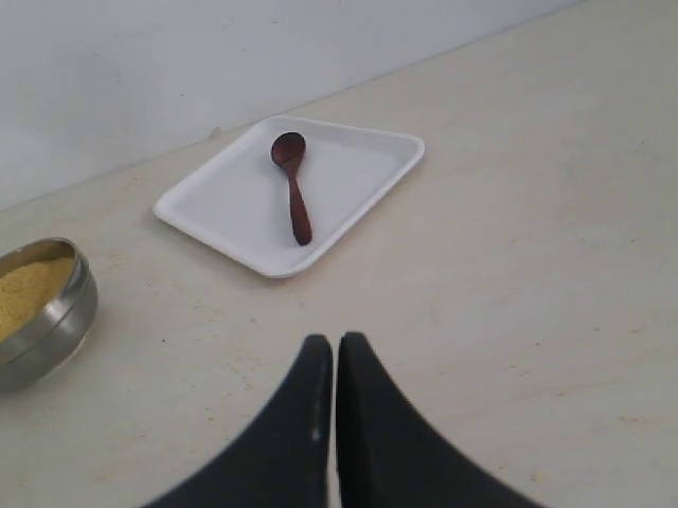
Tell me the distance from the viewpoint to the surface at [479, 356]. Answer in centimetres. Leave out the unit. 30
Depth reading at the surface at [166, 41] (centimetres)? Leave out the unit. 61
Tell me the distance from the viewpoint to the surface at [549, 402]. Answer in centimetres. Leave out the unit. 27
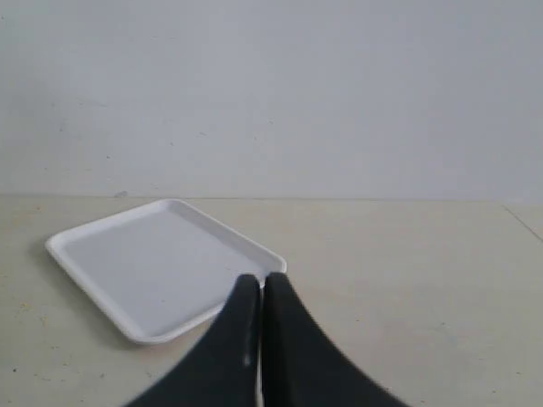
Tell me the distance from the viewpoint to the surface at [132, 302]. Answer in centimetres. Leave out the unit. 47
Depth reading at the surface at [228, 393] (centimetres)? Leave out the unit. 7
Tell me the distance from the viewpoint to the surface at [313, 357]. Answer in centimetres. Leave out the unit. 8
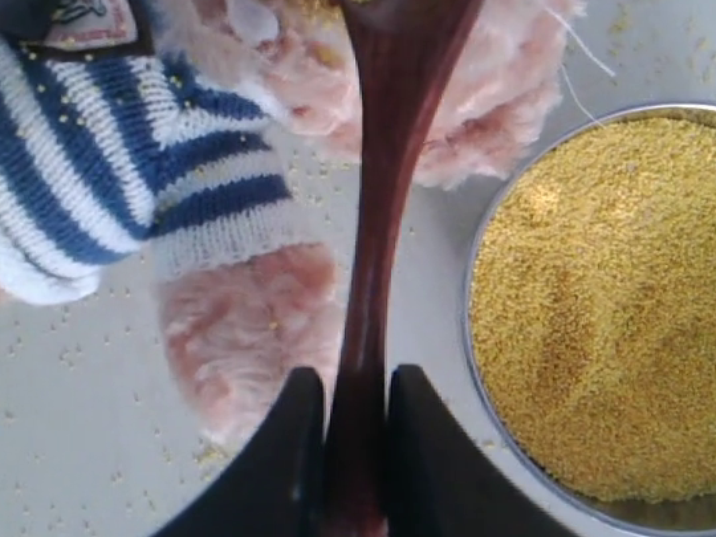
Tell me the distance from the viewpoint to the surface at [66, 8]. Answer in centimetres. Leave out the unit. 15
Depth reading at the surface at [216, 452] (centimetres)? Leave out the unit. 28
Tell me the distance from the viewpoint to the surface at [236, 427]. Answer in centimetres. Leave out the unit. 16
